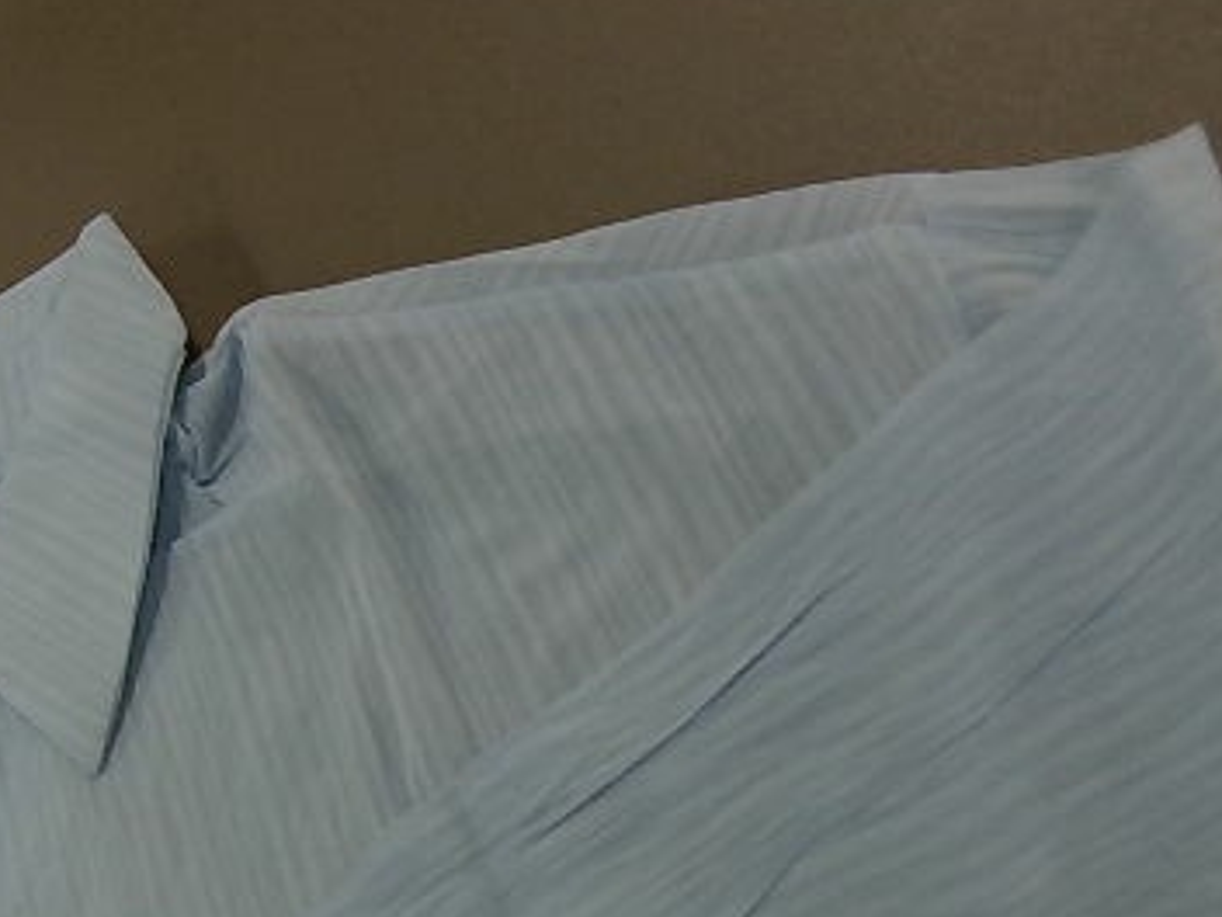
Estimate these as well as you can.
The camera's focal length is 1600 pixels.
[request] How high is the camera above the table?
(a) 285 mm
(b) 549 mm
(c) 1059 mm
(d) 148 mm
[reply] (a)
